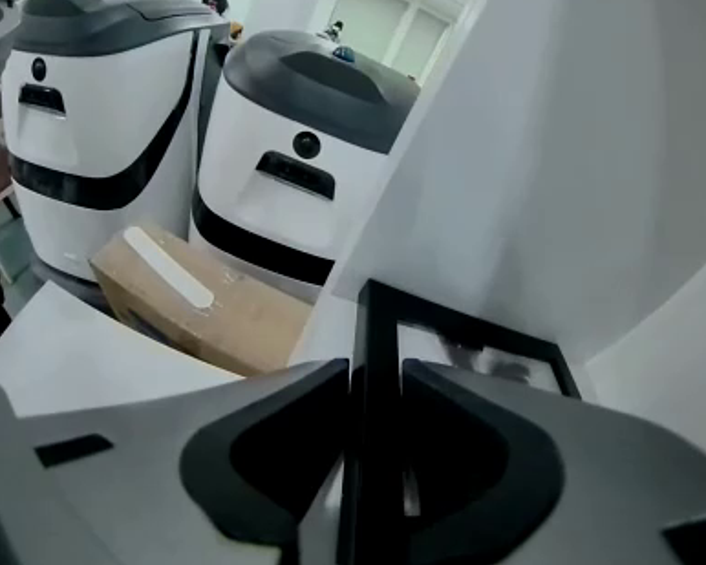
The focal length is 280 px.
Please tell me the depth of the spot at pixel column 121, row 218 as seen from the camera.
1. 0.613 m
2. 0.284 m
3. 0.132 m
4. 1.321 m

1

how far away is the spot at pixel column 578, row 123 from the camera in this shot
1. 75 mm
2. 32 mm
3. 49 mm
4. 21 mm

1

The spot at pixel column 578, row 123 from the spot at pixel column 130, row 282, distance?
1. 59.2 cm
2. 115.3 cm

1

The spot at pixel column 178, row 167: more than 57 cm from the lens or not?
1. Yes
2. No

1

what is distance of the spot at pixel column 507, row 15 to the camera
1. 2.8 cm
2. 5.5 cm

2

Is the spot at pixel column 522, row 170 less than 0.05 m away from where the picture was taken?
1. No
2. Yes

1

